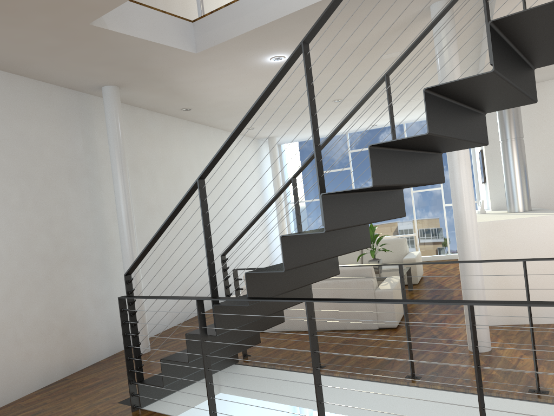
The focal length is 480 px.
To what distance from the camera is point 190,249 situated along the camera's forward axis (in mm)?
5802

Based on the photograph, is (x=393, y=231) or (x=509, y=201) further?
(x=393, y=231)

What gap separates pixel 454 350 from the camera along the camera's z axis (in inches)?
133

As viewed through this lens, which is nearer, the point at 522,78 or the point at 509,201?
the point at 522,78

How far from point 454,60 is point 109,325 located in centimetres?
358

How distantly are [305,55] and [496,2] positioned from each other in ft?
5.02

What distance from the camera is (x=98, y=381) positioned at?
143 inches

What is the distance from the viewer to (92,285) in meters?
4.23

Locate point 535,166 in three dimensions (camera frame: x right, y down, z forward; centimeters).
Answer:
(288, -60, 536)

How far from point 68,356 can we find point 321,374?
82.5 inches

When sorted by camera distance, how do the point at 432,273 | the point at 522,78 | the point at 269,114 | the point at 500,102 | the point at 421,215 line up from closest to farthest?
the point at 522,78
the point at 500,102
the point at 269,114
the point at 432,273
the point at 421,215

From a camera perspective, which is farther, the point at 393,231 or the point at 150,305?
the point at 393,231

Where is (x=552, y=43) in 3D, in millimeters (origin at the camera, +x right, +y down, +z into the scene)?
(1129, -724, 1965)

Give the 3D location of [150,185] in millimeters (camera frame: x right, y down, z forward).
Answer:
(-1366, -378, 5185)

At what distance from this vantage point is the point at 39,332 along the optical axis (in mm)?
3659

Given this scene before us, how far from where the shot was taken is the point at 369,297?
4.17m

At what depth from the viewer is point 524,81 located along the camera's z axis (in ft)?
6.89

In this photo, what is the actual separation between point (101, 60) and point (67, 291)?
187 centimetres

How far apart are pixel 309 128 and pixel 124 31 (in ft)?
15.7

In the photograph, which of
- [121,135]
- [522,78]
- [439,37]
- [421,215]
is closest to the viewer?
[522,78]

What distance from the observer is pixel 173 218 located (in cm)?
271

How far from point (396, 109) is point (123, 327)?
5.34 m

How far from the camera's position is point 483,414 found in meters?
1.70
